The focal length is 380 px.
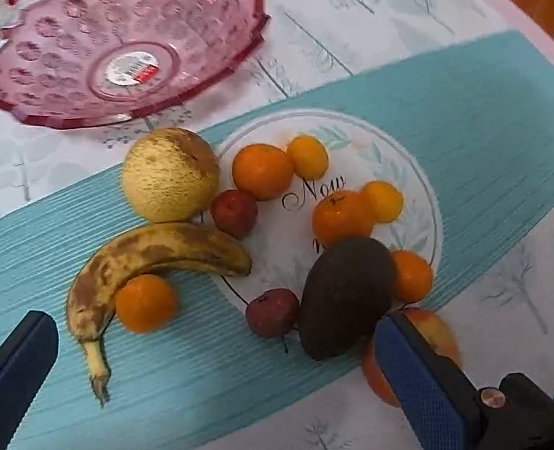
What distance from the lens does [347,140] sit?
330 mm

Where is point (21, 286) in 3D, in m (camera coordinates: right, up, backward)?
(-0.197, -0.051, -0.243)

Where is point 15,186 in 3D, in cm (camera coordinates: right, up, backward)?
(-23.4, 3.4, -28.0)

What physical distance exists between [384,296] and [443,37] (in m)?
0.385

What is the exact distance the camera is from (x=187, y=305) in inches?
10.04

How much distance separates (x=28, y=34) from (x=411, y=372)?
43.7 centimetres

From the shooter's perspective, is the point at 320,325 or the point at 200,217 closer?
the point at 320,325

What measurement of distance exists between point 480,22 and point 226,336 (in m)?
0.564

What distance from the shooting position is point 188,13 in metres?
0.361

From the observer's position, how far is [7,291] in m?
0.239

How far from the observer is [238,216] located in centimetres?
25.9

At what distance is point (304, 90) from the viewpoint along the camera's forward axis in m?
0.353

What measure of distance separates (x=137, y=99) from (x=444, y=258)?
1.017ft

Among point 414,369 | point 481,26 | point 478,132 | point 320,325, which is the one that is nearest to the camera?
point 414,369

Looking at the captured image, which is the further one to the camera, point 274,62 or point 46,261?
point 274,62

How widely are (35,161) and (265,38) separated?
0.275 meters

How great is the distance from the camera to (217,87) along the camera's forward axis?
345 mm

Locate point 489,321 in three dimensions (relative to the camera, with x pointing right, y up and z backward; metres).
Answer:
(0.178, -0.079, -0.269)

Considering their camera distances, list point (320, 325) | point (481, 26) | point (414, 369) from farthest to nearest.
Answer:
point (481, 26) > point (320, 325) > point (414, 369)

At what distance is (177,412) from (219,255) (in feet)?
0.364

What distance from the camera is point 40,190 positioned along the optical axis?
281mm

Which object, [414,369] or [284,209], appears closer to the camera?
[414,369]

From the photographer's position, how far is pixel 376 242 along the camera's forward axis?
9.35 inches
